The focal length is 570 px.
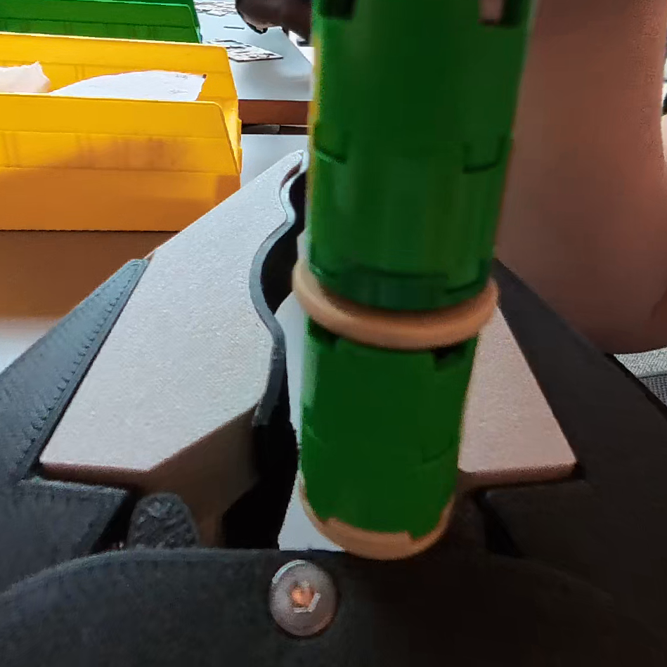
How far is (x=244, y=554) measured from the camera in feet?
0.20

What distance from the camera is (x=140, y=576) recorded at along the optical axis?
0.190 feet

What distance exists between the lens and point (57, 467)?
0.07 m

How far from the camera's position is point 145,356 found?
8.1 centimetres

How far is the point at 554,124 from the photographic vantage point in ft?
0.58

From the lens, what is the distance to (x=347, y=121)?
43 millimetres

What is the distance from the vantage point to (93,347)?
82mm

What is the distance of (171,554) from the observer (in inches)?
2.35

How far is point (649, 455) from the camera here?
71 millimetres
